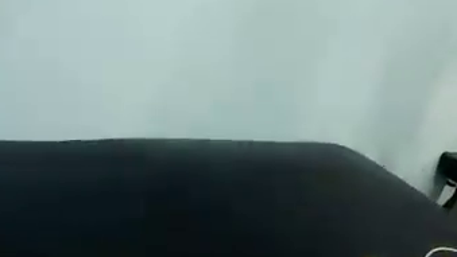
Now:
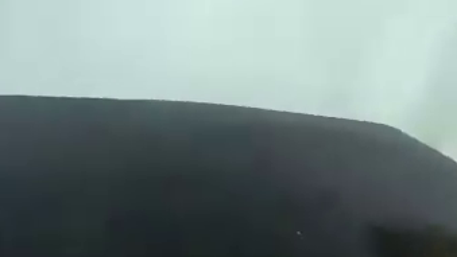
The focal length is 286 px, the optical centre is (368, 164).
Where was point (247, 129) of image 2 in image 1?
[198, 167]
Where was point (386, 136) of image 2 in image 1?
[333, 156]
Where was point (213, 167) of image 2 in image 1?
[168, 215]
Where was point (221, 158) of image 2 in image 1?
[174, 203]
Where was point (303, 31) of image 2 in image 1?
[252, 61]
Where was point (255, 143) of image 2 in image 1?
[204, 183]
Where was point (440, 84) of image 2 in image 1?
[393, 97]
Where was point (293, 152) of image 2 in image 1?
[237, 190]
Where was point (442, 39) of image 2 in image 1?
[396, 55]
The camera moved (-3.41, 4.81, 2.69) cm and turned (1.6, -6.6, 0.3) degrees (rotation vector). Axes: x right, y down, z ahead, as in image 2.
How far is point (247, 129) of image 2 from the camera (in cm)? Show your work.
Match in image 1: (198, 167)
Lens distortion: too large to triangulate
Estimated depth ≈ 27.8 cm
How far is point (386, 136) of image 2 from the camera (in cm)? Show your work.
Match in image 1: (333, 156)
Lens distortion: small
Without the rotation = (333, 156) rotated by (-1.6, 6.6, -0.3) degrees = (366, 164)
Shift in y = 164 − 136 = 28 px
Pixels from centre = 164 − 164 = 0 px
Depth = (focal length × move down − pixels from centre × move ahead) ÷ shift = (286 × 4.81 − 0 × 2.69) ÷ 28 = (1375.66 − 0) ÷ 28 = 1375.66 ÷ 28 = 49.1 cm
